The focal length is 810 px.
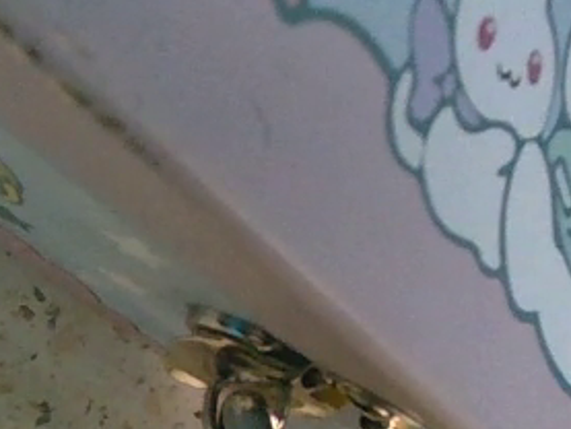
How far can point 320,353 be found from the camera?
6.0 cm

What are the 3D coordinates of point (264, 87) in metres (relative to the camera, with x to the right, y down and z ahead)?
(-0.001, -0.007, 0.045)

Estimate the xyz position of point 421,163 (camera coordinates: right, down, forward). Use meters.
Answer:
(0.009, -0.003, 0.053)

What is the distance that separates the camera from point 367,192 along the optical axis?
0.165 feet

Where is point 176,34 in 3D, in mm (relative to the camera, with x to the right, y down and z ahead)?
(-6, -9, 42)

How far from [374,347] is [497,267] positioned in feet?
0.041

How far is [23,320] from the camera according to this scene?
0.369 ft

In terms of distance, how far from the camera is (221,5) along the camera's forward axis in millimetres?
43

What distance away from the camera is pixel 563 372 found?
0.067m

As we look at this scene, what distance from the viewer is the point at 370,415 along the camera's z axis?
72 millimetres

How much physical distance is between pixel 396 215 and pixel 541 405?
0.081 ft

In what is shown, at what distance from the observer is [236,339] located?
75 mm

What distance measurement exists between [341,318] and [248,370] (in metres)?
0.030

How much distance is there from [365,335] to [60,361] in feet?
0.253

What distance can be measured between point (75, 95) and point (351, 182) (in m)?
0.017

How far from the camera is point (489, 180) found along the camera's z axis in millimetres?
58

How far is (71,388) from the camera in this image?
0.119 metres
